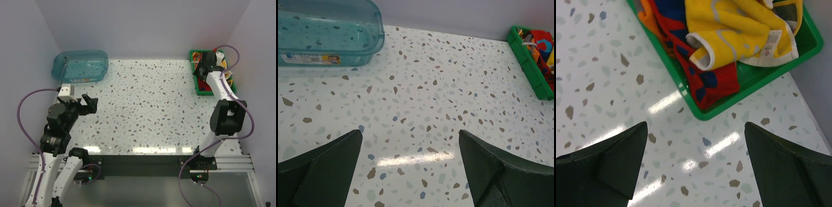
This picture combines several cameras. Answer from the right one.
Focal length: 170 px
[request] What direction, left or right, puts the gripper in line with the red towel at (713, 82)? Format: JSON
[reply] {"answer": "right"}
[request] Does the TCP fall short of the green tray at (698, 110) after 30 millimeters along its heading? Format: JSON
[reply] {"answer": true}
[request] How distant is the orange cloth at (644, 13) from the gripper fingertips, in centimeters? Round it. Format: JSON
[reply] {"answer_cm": 19}
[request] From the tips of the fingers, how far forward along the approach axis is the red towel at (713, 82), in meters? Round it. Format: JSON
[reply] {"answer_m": 0.14}
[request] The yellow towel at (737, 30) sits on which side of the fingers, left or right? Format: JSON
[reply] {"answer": "right"}
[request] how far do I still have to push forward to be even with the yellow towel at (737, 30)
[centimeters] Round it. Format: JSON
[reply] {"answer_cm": 19}
